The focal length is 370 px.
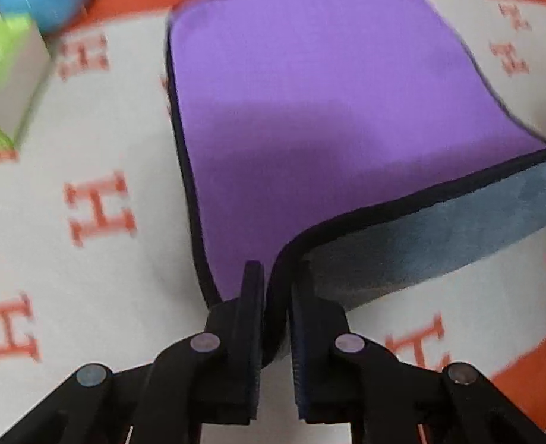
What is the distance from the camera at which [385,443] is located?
0.051m

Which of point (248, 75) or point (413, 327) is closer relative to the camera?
point (413, 327)

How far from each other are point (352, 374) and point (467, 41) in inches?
15.18

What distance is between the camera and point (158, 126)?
25.0cm

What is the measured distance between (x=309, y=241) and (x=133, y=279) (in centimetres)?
13.9

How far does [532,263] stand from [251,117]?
255 millimetres

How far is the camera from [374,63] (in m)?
0.283

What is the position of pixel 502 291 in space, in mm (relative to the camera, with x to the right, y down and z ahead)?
(174, 57, 235)

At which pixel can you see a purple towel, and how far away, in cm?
(319, 87), 26.8 cm

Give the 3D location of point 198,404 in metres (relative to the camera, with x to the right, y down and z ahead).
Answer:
(-0.015, 0.037, 0.066)

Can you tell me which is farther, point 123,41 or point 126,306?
point 123,41

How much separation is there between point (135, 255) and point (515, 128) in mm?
341

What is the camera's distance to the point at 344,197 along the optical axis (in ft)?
0.796

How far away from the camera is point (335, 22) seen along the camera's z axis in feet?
0.962

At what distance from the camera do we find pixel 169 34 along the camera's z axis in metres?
0.273

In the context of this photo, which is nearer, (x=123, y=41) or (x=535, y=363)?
(x=535, y=363)

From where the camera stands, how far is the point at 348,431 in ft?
0.650

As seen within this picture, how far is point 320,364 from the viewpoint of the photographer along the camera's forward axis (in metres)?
0.076
